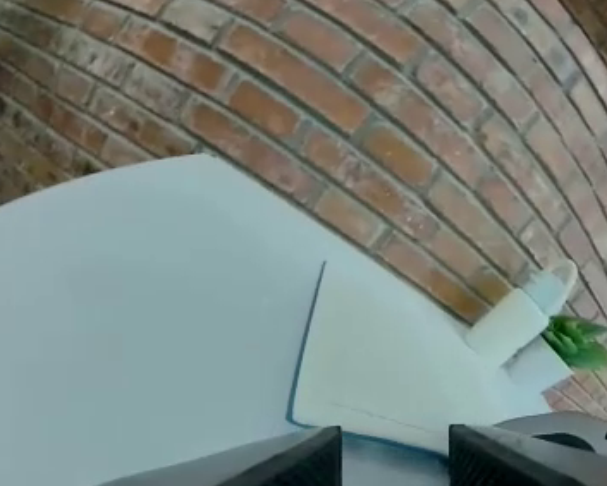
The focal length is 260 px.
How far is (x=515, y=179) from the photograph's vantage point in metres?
0.333

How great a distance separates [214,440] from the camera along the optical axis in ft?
0.350

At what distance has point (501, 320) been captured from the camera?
314 millimetres

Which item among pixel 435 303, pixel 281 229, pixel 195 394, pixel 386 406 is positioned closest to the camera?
pixel 195 394

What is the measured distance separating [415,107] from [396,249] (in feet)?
0.732

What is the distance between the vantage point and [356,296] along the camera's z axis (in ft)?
0.973

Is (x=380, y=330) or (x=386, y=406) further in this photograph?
(x=380, y=330)

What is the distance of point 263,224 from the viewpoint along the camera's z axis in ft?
1.064

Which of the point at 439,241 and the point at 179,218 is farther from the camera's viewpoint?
the point at 439,241

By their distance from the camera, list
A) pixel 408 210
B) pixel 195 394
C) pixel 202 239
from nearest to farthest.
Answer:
pixel 195 394 < pixel 202 239 < pixel 408 210

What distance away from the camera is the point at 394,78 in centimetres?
33.8

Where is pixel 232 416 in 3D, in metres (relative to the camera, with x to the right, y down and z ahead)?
(-0.042, 0.087, 0.122)

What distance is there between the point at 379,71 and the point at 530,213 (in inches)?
13.30

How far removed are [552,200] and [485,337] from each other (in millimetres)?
282

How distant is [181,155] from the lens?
0.437m

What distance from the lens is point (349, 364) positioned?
0.633 ft

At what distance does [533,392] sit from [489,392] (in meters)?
0.201

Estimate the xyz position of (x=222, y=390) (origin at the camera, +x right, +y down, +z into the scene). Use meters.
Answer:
(-0.048, 0.077, 0.132)

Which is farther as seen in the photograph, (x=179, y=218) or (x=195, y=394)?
(x=179, y=218)

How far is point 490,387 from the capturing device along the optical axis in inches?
10.56

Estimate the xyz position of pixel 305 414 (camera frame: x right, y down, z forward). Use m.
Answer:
(-0.005, 0.102, 0.139)

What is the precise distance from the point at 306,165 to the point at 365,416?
34.7 centimetres
